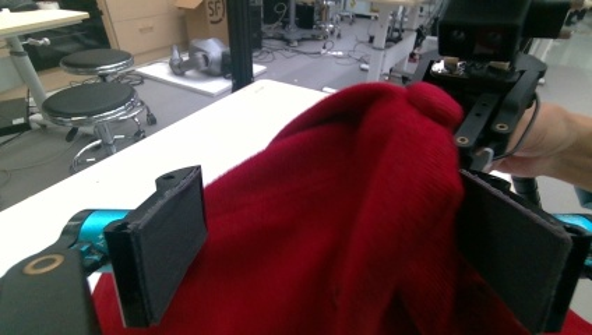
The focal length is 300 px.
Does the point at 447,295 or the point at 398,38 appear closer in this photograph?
the point at 447,295

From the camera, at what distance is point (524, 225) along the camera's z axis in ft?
0.22

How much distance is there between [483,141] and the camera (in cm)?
16.9

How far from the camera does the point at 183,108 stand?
2.01 meters

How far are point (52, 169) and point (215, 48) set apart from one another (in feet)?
4.51

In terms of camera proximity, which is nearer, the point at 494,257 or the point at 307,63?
the point at 494,257

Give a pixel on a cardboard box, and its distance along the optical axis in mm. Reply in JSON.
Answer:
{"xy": [203, 16], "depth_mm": 2674}

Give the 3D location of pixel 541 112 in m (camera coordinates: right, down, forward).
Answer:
(0.165, -0.037, 0.203)

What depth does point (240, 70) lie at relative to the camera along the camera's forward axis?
147.9cm

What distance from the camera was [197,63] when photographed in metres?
2.32

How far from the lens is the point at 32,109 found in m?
1.82

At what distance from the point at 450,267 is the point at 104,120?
1284 mm

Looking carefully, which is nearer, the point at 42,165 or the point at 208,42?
the point at 42,165

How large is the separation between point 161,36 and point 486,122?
3116 mm

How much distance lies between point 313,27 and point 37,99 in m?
2.98

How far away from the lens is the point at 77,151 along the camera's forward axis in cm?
155.7

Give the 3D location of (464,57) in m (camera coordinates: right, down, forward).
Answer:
(0.107, -0.070, 0.192)

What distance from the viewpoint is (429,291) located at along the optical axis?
8.1cm
